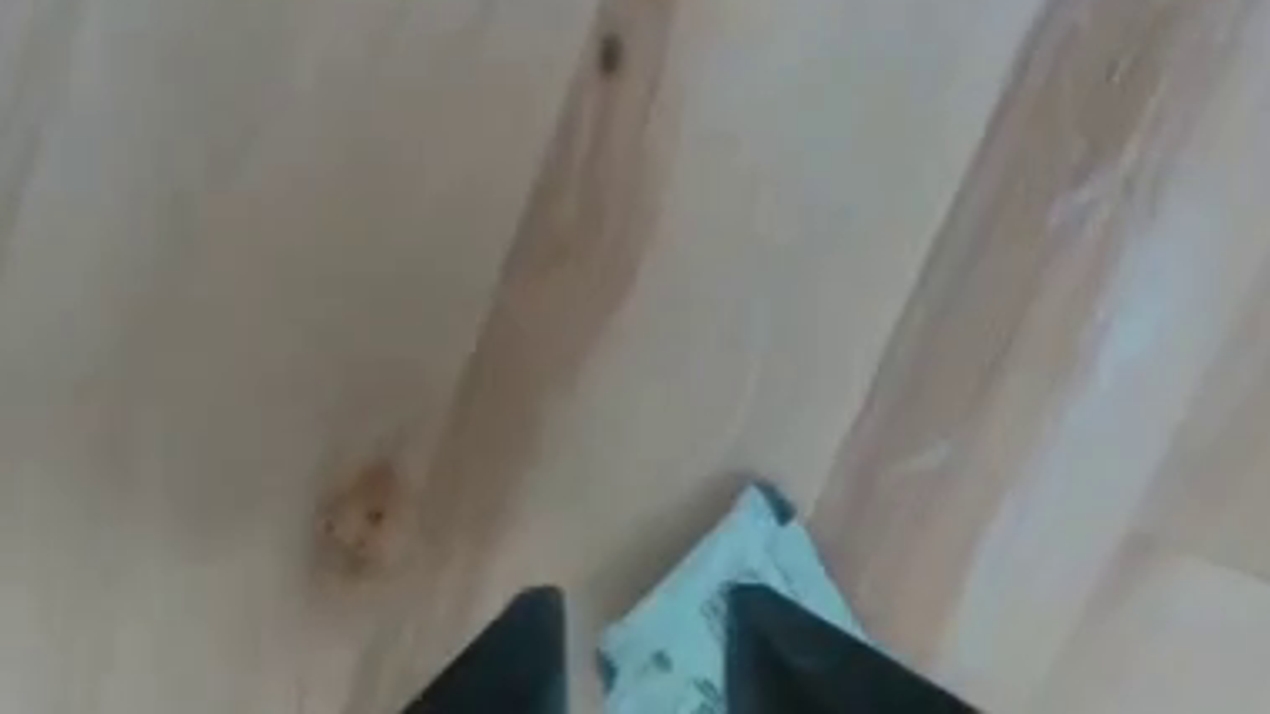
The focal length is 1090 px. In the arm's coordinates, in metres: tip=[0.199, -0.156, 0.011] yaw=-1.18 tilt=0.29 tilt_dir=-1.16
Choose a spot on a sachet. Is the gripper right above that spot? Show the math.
Sachet: at (695, 695)
Spot straight below the gripper: (592, 558)
Gap right in the image ≈ 0.011 m
Gap up in the image ≈ -0.018 m
Image right, in the arm's axes = (cos(yaw), sin(yaw)) = (cos(-1.18), sin(-1.18)) = (0.381, -0.925)
Image up, in the arm's axes = (-sin(yaw), cos(yaw)) = (0.925, 0.381)
Move = gap right * image right + gap up * image up = 0.011 * (0.381, -0.925) + (-0.018) * (0.925, 0.381) = (-0.012, -0.017) m
New position = tip + move = (0.199, -0.156) + (-0.012, -0.017) = (0.187, -0.173) m
Distance to move = sqrt((-0.012)^2 + (-0.017)^2) = 0.021 m
Lined up (within 0.02 m)? 0.021 >= 0.02, so no
